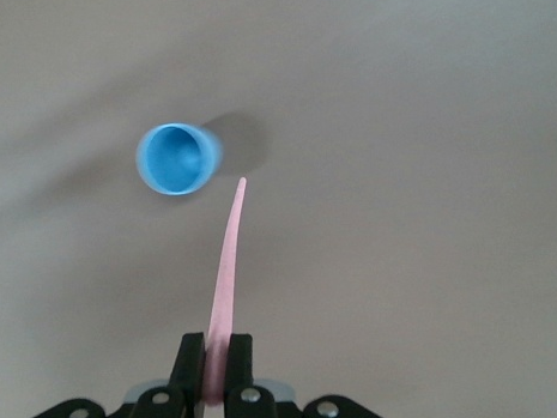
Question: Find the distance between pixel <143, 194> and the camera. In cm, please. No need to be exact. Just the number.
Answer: 63

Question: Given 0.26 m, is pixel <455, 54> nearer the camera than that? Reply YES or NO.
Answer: NO

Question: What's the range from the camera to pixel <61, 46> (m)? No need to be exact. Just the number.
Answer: 0.59

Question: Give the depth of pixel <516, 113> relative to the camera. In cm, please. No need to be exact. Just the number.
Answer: 55

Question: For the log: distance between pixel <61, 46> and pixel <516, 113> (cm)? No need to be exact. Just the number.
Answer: 58

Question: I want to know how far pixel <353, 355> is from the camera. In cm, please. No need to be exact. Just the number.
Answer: 64

